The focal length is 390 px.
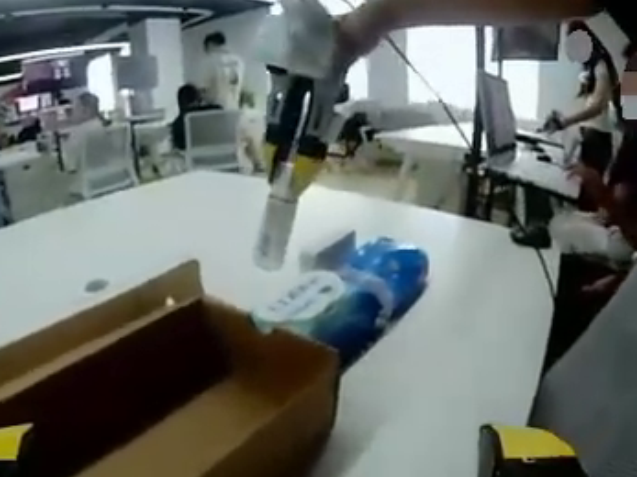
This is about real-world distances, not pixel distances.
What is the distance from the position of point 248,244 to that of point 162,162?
3679 millimetres

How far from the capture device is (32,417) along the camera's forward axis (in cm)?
21.1

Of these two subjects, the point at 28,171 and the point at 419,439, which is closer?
the point at 419,439

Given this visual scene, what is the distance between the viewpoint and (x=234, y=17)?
5.888 metres

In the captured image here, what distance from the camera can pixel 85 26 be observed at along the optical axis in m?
4.998

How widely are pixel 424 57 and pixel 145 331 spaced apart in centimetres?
532.8

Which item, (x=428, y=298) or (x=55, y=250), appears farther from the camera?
(x=55, y=250)

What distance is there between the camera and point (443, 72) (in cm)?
465.5

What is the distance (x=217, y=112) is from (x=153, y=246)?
262.3cm

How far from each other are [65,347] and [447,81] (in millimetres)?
5233

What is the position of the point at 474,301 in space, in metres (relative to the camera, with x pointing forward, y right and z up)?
(0.527, 0.228, -0.087)

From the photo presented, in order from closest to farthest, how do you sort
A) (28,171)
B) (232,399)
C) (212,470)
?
(212,470)
(232,399)
(28,171)

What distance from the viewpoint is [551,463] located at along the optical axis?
3.03 inches

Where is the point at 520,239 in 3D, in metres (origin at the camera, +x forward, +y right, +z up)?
(0.732, 0.422, 0.004)

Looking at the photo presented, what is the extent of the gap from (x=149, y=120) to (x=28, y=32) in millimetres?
3261

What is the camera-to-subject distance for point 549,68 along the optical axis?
3662mm

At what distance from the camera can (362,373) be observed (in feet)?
1.278

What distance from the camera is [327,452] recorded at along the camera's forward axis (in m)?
0.291

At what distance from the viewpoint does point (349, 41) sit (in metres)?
0.356

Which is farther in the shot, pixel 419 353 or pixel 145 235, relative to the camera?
pixel 145 235

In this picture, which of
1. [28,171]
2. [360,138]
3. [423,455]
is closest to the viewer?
[423,455]

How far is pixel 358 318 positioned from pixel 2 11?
229.31 inches

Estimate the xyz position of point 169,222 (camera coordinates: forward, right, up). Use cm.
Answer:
(81.9, -32.8, 3.8)
